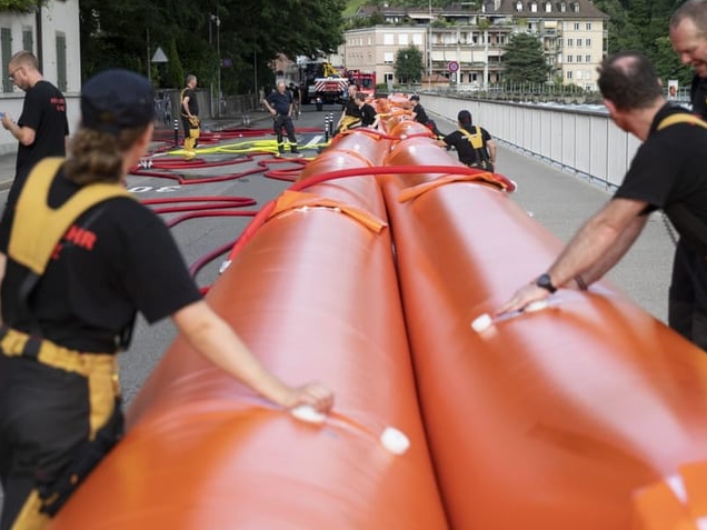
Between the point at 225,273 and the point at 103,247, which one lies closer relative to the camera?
the point at 103,247

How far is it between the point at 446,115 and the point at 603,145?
3814cm

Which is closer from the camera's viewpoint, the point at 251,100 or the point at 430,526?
the point at 430,526

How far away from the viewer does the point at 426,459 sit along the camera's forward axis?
3900 mm

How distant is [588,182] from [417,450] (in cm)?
1733

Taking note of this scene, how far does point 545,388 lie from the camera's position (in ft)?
11.9

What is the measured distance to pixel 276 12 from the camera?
57.1 m

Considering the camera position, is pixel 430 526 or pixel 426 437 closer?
pixel 430 526

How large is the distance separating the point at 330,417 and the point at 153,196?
1604 centimetres

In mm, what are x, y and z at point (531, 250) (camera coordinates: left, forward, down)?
(-758, 5479, -61)

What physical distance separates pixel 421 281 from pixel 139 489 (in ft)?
9.90

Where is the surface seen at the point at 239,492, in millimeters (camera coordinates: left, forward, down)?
(252, 2872, 504)

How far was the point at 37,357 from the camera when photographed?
3.26 m

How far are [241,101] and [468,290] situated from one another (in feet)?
195

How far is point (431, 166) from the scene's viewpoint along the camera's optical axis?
900 centimetres

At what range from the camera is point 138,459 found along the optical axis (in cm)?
314

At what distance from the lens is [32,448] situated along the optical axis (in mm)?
3272

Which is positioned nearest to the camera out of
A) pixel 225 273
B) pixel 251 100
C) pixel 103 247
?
pixel 103 247

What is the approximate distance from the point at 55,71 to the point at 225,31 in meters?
25.1

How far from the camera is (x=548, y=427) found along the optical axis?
11.2 ft

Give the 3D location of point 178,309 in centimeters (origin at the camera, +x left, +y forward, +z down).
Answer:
(43, 319, 11)

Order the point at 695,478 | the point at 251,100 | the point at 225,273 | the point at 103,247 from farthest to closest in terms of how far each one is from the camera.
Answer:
the point at 251,100 → the point at 225,273 → the point at 103,247 → the point at 695,478

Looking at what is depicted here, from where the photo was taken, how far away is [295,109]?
199 feet
